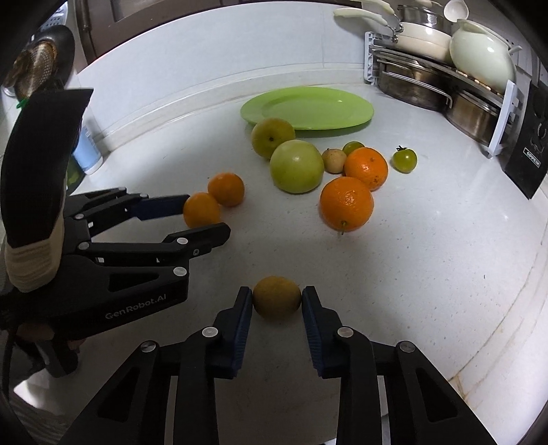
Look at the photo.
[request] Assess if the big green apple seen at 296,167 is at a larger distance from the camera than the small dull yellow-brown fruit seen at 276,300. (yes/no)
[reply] Yes
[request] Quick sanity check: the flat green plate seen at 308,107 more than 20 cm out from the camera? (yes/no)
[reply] Yes
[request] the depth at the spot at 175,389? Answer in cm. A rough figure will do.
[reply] 10 cm or so.
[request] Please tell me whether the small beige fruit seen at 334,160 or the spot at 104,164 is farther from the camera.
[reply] That's the spot at 104,164.
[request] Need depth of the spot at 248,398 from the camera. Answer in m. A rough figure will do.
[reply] About 0.10 m.
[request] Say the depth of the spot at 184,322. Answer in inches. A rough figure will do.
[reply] About 5 in from the camera.
